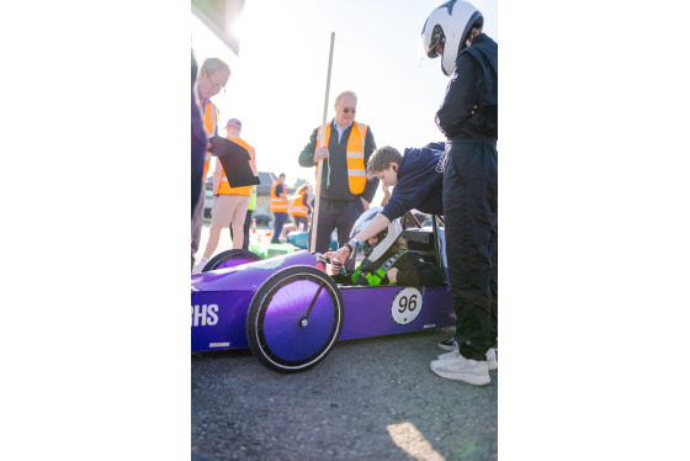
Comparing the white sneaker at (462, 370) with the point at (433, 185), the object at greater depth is the point at (433, 185).
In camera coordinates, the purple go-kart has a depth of 219 cm.
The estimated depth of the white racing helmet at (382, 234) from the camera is 300 cm.
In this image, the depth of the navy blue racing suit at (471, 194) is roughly 211 cm.
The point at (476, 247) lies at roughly 213 cm from the camera.
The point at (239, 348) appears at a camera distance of 234 cm.
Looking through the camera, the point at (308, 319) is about 219 cm away.
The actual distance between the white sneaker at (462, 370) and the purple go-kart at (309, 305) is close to 75 cm.
